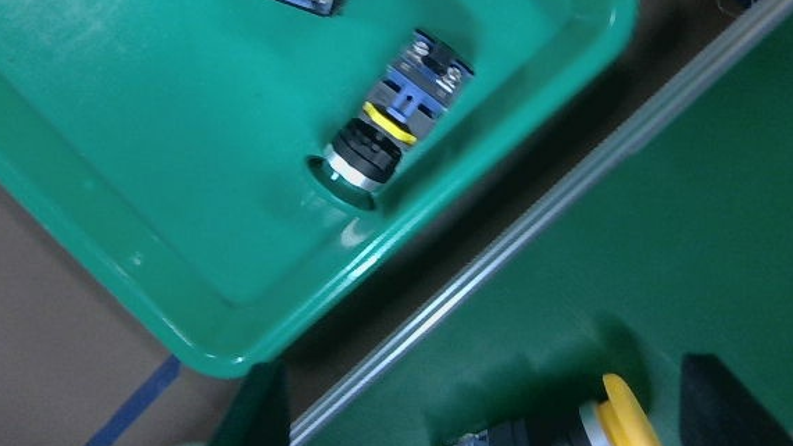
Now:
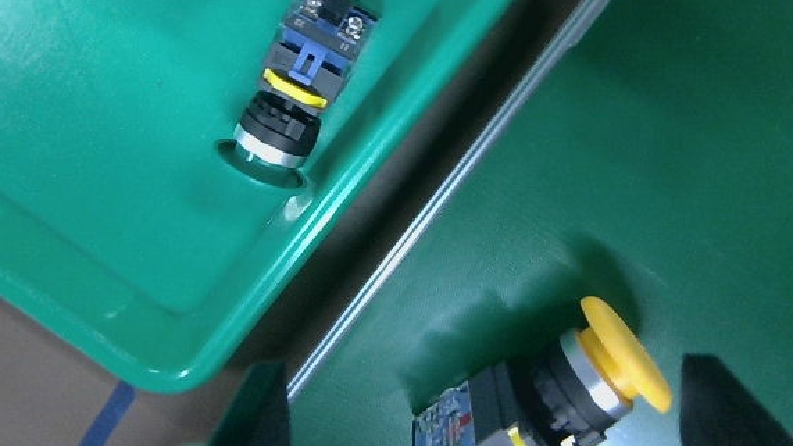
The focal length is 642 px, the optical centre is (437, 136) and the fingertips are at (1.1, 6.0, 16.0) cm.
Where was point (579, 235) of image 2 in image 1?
[609, 315]
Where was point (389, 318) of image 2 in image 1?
[428, 361]
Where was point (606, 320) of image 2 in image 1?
[624, 398]
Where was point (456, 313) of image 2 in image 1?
[486, 367]
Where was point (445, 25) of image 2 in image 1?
[530, 86]
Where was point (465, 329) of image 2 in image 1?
[492, 384]
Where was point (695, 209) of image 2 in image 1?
[723, 304]
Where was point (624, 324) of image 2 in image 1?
[638, 403]
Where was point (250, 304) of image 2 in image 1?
[308, 309]
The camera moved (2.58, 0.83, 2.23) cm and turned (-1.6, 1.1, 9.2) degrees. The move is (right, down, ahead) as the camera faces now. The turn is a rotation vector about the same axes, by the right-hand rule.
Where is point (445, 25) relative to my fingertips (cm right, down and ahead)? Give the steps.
In image 1: (530, 86)
Lens distortion: small
Without the rotation = (530, 86) rotated by (1.6, -1.1, -9.2) degrees = (507, 55)
Disparity in x = 507 − 445 = 62 px
Pixels from centre = 507 − 437 = 70 px
Depth = (focal length × move right − pixels from centre × move ahead) ÷ disparity = (642 × 2.58 − 70 × 2.23) ÷ 62 = (1656.36 − 156.1) ÷ 62 = 1500.26 ÷ 62 = 24.2 cm
Right of the camera = (x − centre x) × depth ÷ focal length = (445 − 437) × 24.2 ÷ 642 = 0.3 cm
Down from the camera = (y − centre y) × depth ÷ focal length = (25 − 136) × 24.2 ÷ 642 = -4.2 cm
From the fingertips = (right, down, depth) − fingertips = (0.3, -4.2, 24.2) − (1.1, 6.0, 16.0) = (-0.8, -10.2, 8.2) cm
Would closing now pinch that exact spot? no
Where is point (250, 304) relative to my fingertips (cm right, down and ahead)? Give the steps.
In image 1: (308, 309)
Lens distortion: small
Without the rotation = (308, 309) rotated by (1.6, -1.1, -9.2) degrees = (324, 310)
Disparity in x = 324 − 250 = 74 px
Pixels from centre = 324 − 437 = -113 px
Depth = (focal length × move right − pixels from centre × move ahead) ÷ disparity = (642 × 2.58 − (-113) × 2.23) ÷ 74 = (1656.36 − (-251.99)) ÷ 74 = 1908.35 ÷ 74 = 25.8 cm
Right of the camera = (x − centre x) × depth ÷ focal length = (250 − 437) × 25.8 ÷ 642 = -7.5 cm
Down from the camera = (y − centre y) × depth ÷ focal length = (304 − 136) × 25.8 ÷ 642 = 6.8 cm
From the fingertips = (right, down, depth) − fingertips = (-7.5, 6.8, 25.8) − (1.1, 6.0, 16.0) = (-8.6, 0.8, 9.8) cm
Would closing now pinch that exact spot? no
